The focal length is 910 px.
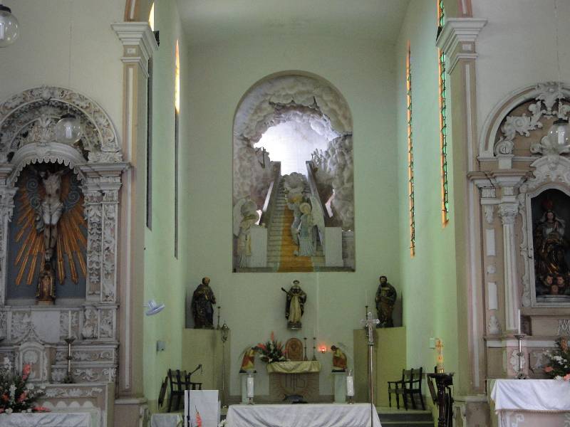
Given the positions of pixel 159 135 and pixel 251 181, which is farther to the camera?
pixel 251 181

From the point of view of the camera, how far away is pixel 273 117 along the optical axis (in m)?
23.0

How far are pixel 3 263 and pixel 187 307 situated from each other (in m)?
8.32

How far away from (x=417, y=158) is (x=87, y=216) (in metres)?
8.26

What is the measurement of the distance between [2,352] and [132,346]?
1767 millimetres

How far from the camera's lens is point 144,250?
14039 mm

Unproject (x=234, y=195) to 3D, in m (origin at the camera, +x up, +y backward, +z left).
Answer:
(0.44, -22.34, 1.25)

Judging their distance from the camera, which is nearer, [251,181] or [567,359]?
[567,359]

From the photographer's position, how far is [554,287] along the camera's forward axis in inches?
518

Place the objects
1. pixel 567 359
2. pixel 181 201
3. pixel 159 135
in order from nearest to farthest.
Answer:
pixel 567 359, pixel 159 135, pixel 181 201

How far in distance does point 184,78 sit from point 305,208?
4279mm

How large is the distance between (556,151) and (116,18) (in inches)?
267

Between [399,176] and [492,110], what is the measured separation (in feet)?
28.0

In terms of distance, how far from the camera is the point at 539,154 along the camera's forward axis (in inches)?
526

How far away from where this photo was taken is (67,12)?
1370 centimetres

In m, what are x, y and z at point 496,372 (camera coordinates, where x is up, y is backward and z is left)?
(-2.24, -12.83, -2.97)

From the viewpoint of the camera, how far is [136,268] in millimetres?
13211

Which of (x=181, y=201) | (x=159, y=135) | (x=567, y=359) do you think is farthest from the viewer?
(x=181, y=201)

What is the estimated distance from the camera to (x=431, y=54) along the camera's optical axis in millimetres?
17188

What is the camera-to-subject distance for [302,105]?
23.0 m

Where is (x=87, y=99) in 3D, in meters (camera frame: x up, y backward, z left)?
(1.68, -13.38, 2.89)

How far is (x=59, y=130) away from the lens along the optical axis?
1160 centimetres

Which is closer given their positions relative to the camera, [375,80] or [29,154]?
[29,154]
